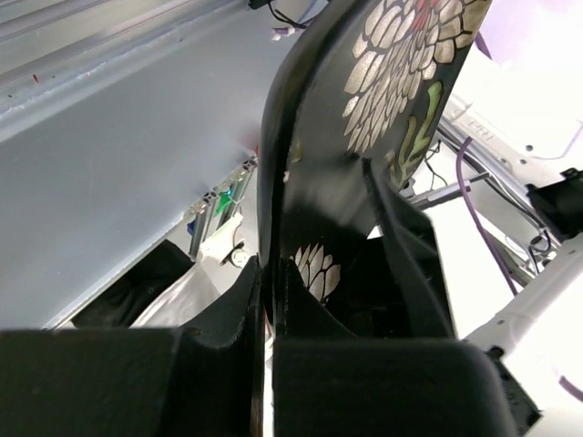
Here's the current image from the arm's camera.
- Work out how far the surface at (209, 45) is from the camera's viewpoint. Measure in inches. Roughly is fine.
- 14 inches
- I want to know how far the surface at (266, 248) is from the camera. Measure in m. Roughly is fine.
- 0.12 meters
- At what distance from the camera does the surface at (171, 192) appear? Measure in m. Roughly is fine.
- 0.57 meters
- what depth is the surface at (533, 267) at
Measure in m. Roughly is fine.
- 0.77 meters
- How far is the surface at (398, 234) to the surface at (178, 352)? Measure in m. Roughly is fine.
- 0.16 meters
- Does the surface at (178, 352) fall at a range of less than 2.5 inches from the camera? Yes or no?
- yes
